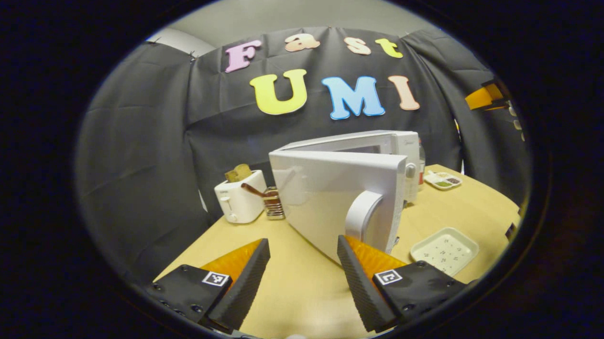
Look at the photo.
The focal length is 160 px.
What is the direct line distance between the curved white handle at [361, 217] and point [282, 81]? Looks like 95.2 cm.
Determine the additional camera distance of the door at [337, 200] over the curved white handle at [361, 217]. 7.2 cm.
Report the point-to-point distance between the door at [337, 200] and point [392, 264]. I'd say 13.0 cm.
